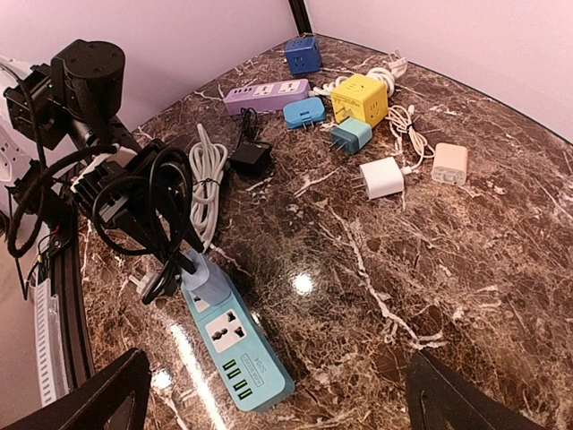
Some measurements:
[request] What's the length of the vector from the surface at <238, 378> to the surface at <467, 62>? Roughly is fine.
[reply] Around 57 centimetres
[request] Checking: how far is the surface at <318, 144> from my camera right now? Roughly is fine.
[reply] Around 43 centimetres
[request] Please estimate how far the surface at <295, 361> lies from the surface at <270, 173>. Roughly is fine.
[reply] Around 25 centimetres
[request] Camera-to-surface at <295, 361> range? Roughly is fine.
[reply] Around 26 centimetres
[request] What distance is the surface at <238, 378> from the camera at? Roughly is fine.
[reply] Around 24 centimetres
